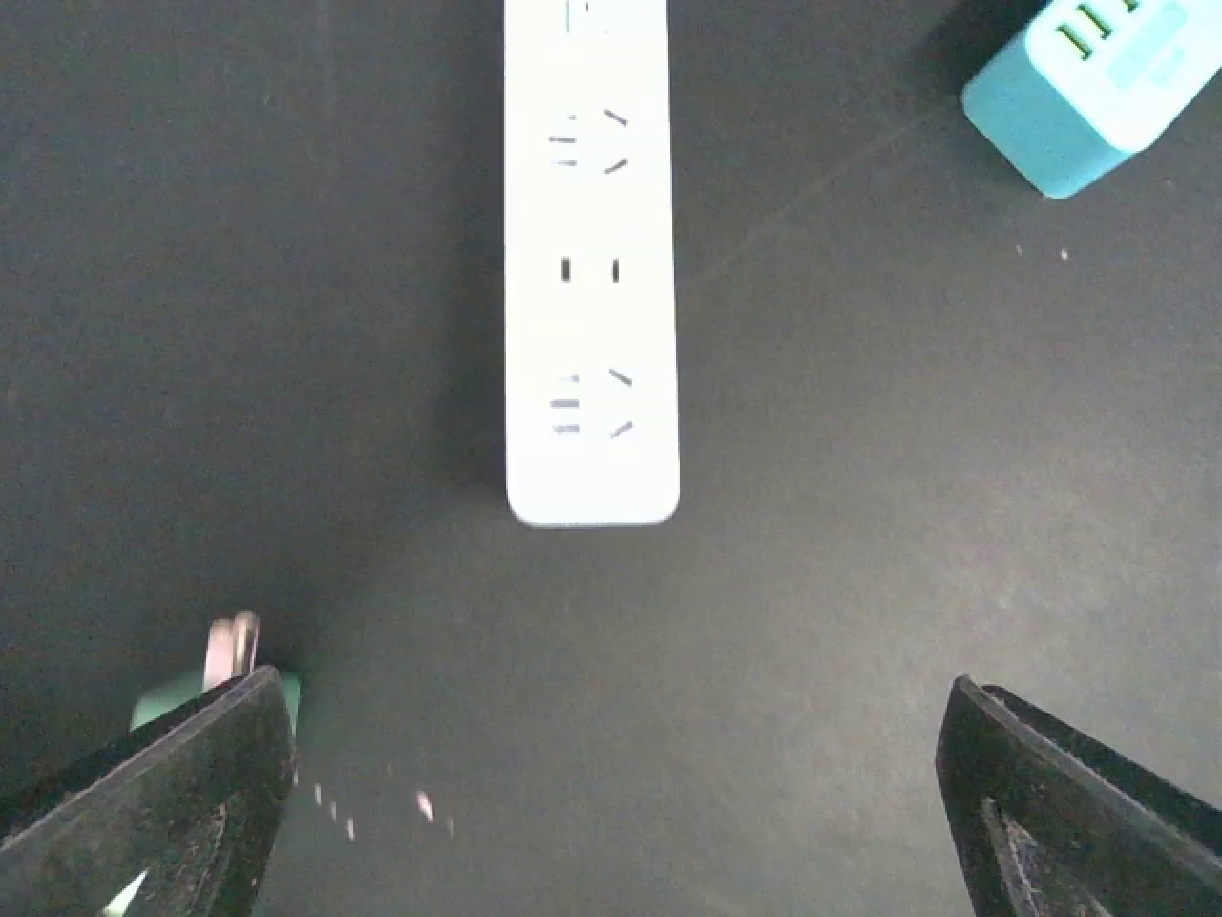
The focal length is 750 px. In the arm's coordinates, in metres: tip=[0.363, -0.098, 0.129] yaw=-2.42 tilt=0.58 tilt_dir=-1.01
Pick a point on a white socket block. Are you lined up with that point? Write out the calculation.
White socket block: pixel (592, 381)
Where the gripper would land: (576, 631)
Offset right in the picture ≈ 0.002 m
Offset up in the picture ≈ 0.066 m
Picture right, in the arm's axes = (cos(yaw), sin(yaw)) = (cos(-2.42), sin(-2.42)) = (-0.751, -0.661)
Picture up, in the arm's axes = (-sin(yaw), cos(yaw)) = (0.661, -0.751)
Move = offset right * picture right + offset up * picture up = 0.002 * (-0.751, -0.661) + 0.066 * (0.661, -0.751) = (0.042, -0.051) m
Goal = tip + move = (0.363, -0.098) + (0.042, -0.051) = (0.405, -0.149) m
Length of the move = sqrt(0.042^2 + (-0.051)^2) = 0.066 m
Lined up (within 0.02 m)? 0.066 >= 0.02, so no
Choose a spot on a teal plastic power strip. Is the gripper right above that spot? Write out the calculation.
Teal plastic power strip: pixel (1083, 90)
Where the gripper would land: (576, 631)
Offset right in the picture ≈ 0.141 m
Offset up in the picture ≈ 0.153 m
Picture right, in the arm's axes = (cos(yaw), sin(yaw)) = (cos(-2.42), sin(-2.42)) = (-0.751, -0.661)
Picture up, in the arm's axes = (-sin(yaw), cos(yaw)) = (0.661, -0.751)
Move = offset right * picture right + offset up * picture up = 0.141 * (-0.751, -0.661) + 0.153 * (0.661, -0.751) = (-0.005, -0.208) m
Goal = tip + move = (0.363, -0.098) + (-0.005, -0.208) = (0.358, -0.306) m
Length of the move = sqrt((-0.005)^2 + (-0.208)^2) = 0.208 m
Lined up (within 0.02 m)? 0.208 >= 0.02, so no
